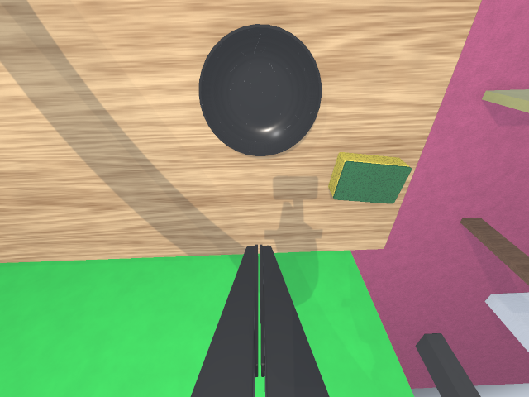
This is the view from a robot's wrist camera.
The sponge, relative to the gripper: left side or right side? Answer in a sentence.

From the hand's current position, the sponge is to the right.

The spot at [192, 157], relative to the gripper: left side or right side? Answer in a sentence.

From the hand's current position, the spot at [192, 157] is to the left.

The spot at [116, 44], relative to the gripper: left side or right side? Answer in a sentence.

From the hand's current position, the spot at [116, 44] is to the left.

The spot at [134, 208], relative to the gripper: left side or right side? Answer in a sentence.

From the hand's current position, the spot at [134, 208] is to the left.

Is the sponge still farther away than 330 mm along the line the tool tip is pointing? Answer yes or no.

no

